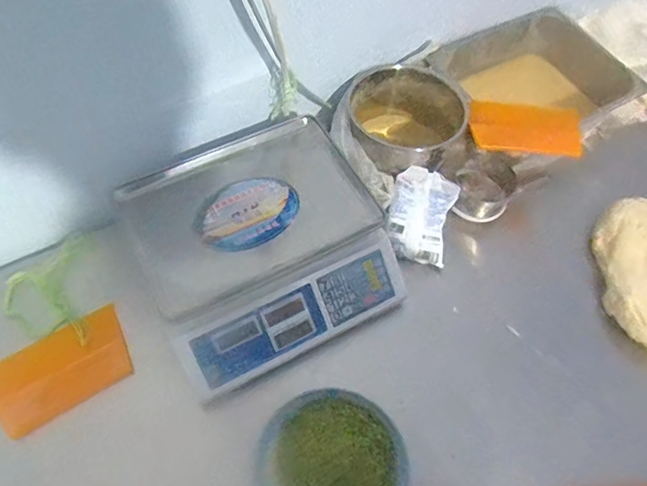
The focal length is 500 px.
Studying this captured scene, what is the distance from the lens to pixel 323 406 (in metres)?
0.671

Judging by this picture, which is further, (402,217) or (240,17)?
(402,217)

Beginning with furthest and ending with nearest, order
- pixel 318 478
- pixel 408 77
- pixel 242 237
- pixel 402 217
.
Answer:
pixel 408 77 → pixel 402 217 → pixel 242 237 → pixel 318 478

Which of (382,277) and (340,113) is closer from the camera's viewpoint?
(382,277)

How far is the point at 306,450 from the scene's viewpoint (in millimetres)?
648

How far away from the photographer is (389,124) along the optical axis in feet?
3.132

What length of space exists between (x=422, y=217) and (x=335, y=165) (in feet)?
0.528

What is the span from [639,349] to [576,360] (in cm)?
10.1

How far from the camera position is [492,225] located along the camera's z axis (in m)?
0.879

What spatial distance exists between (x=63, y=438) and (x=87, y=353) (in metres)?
0.119

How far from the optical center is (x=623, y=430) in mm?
728

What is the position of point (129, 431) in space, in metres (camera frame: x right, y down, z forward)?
(-0.284, 0.275, 0.733)

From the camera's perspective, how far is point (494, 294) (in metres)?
0.799

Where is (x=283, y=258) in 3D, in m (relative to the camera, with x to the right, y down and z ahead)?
(-0.055, 0.022, 0.699)

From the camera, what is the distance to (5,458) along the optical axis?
668 millimetres

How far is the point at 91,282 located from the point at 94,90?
0.291 meters

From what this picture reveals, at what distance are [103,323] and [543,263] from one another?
708 mm

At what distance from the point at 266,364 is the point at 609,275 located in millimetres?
563

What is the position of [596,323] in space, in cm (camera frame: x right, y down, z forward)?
(42.9, 12.6, 78.7)

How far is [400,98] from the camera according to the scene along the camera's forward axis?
924 mm

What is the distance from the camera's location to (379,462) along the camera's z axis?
0.647 metres

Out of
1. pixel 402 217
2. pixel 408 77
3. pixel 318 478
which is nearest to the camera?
pixel 318 478

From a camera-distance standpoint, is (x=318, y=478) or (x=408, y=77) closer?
(x=318, y=478)
